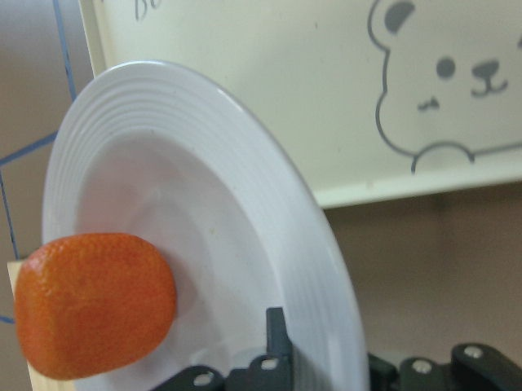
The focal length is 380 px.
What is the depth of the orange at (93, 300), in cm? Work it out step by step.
Physical size ≈ 6.7 cm
Edges: (81, 235), (107, 371)
Apparent size = √((107 - 81)² + (371 - 235)²) = 138 px
Depth = focal length × physical size / apparent size = 380 × 6.7 / 138 = 18.4 cm
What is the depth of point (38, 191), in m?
0.497
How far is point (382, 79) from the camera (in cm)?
21.8
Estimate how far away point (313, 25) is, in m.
0.239
